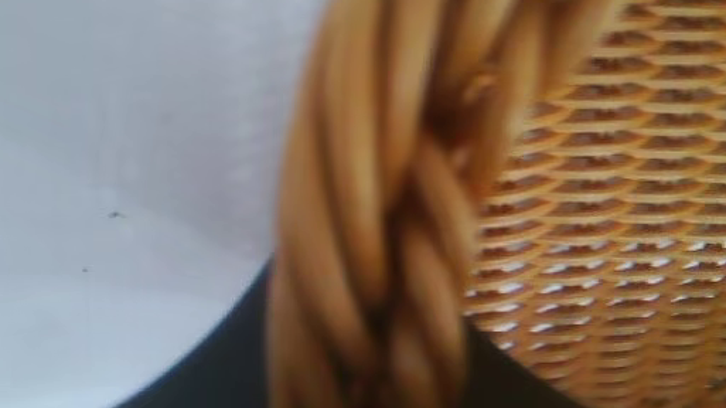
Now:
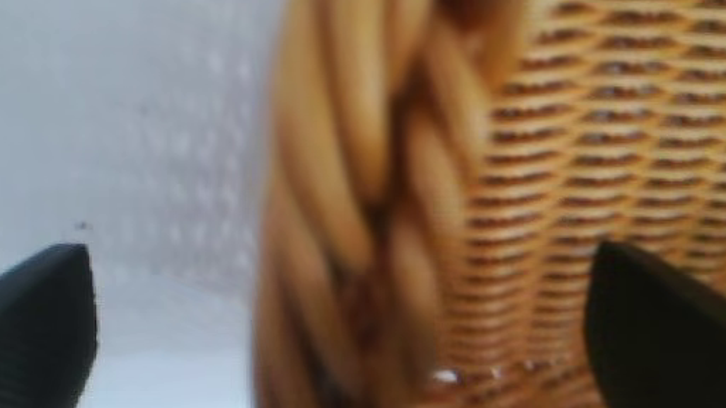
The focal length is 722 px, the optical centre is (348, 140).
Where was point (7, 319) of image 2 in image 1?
on the gripper
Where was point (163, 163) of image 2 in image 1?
[181, 168]
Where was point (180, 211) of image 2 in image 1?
[193, 211]
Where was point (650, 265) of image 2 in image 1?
on the gripper
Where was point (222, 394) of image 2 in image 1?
hidden
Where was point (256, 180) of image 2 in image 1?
[257, 186]
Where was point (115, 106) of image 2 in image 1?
[145, 118]
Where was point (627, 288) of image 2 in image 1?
on the gripper
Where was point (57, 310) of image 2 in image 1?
on the gripper
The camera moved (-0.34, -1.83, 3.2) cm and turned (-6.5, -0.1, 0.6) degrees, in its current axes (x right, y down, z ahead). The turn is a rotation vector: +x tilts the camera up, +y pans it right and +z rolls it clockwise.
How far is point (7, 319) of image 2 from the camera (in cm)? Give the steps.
Match in image 1: it moves with the camera, so can't triangulate
Estimated depth ≈ 9.4 cm
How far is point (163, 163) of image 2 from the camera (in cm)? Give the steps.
Match in image 1: (181, 168)
Lens distortion: small
Without the rotation = (181, 168) rotated by (6.5, 0.1, -0.6) degrees = (182, 88)
Disparity in y = 88 - 163 = -75 px
Pixels from centre = 88 - 140 = -52 px
Depth = (focal length × move down - pixels from centre × move ahead) / disparity = (722 × (-1.83) - (-52) × 3.2) / (-75) = (-1321.26 - (-166.4)) / (-75) = -1154.86 / (-75) = 15.4 cm
